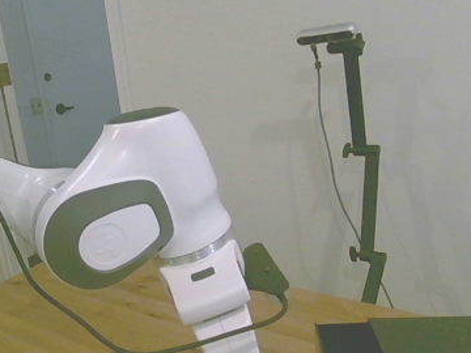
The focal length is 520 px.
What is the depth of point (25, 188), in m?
0.509
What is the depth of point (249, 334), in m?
0.432
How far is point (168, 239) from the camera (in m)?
0.442
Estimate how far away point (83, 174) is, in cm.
43.5
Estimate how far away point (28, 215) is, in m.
0.486
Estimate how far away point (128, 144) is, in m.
0.436
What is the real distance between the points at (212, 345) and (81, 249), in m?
0.138
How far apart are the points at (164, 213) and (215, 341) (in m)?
0.116
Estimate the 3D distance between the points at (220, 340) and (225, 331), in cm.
0.9
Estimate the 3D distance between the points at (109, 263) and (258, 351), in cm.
14.6
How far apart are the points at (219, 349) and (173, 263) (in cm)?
8.6
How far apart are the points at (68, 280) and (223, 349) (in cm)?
14.2
